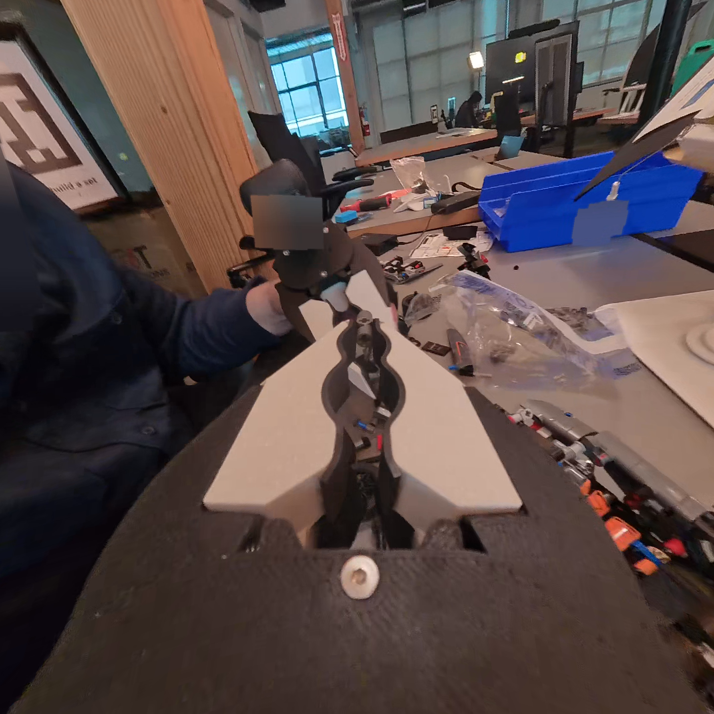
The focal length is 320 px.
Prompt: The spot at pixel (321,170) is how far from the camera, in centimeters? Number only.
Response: 222.7

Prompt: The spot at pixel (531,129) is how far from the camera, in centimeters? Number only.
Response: 373.5

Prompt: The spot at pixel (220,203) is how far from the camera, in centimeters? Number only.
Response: 69.6

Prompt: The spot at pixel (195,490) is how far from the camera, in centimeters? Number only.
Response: 6.7

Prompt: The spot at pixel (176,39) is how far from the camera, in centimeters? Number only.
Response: 55.1

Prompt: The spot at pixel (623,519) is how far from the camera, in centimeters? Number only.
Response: 18.5

